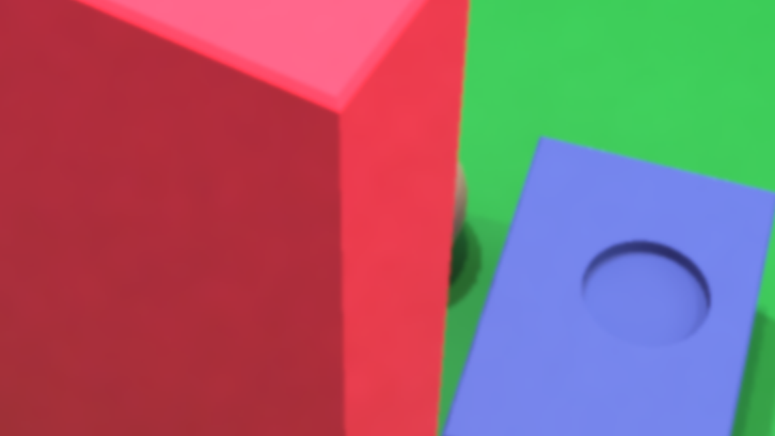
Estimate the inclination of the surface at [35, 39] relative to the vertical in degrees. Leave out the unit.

0

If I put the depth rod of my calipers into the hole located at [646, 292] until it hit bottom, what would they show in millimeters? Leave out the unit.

3

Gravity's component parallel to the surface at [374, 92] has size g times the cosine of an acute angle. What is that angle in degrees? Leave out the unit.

0

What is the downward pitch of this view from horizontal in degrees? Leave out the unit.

53

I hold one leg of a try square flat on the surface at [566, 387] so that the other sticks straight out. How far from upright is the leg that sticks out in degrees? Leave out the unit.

0

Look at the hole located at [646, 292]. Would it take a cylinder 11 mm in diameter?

Yes.

